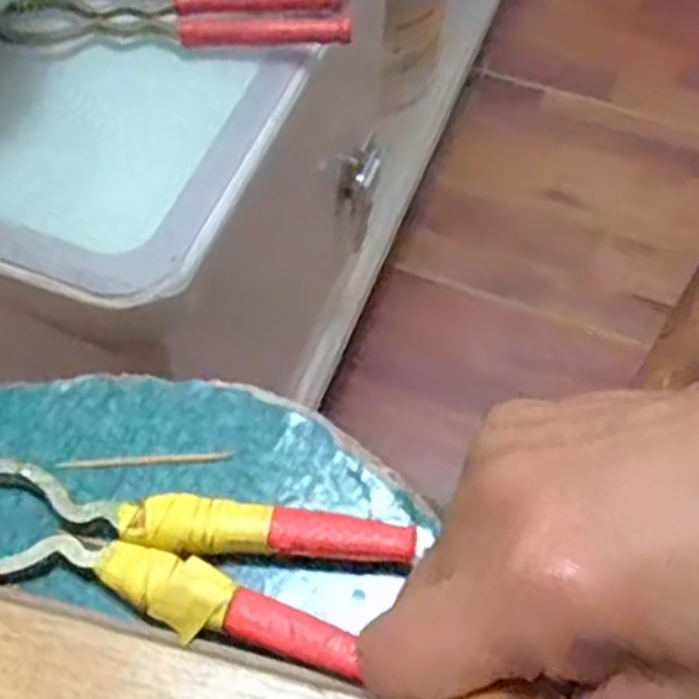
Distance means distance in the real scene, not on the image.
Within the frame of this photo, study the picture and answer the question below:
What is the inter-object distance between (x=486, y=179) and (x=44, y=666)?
790 mm

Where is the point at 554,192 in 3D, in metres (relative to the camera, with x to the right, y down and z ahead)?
(0.213, -0.164, 0.972)

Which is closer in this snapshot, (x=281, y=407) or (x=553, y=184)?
(x=281, y=407)

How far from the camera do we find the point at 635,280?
91.5 centimetres

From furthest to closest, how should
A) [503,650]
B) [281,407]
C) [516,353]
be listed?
[516,353], [281,407], [503,650]

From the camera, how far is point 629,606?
192 millimetres

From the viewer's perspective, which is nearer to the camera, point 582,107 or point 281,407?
point 281,407

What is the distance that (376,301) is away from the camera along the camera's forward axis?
88.3cm

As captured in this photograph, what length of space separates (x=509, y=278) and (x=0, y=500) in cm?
66.1

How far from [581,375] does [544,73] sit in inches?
15.11

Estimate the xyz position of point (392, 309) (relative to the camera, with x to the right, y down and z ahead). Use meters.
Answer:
(0.041, -0.038, 0.885)

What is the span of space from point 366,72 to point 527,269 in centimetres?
24.6

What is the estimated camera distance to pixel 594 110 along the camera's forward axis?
103.6 centimetres

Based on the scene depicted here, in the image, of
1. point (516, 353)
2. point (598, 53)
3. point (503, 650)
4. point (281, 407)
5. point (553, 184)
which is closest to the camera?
point (503, 650)

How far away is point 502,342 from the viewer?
883 millimetres

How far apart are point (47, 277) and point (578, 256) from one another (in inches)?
26.56

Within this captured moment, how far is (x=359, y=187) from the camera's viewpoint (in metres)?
0.62

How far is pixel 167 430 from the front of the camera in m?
0.33

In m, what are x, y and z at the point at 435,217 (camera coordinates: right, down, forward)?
(0.086, -0.133, 0.934)

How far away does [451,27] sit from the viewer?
2.988 ft

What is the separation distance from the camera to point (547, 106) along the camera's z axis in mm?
1040

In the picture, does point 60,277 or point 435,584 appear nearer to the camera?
point 435,584

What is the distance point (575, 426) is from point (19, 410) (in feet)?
0.66
